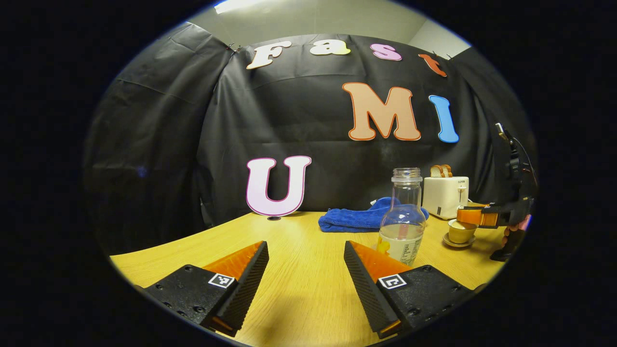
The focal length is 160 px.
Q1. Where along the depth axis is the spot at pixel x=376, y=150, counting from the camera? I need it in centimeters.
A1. Roughly 59.9 cm

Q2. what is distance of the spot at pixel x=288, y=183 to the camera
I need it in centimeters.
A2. Roughly 65.5 cm

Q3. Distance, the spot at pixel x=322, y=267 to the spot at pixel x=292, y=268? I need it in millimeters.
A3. Roughly 51 mm

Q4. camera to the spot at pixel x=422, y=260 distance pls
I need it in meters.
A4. Roughly 0.177 m

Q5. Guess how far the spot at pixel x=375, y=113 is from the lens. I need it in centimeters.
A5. Roughly 57.5 cm

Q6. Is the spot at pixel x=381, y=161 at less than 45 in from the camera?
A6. Yes

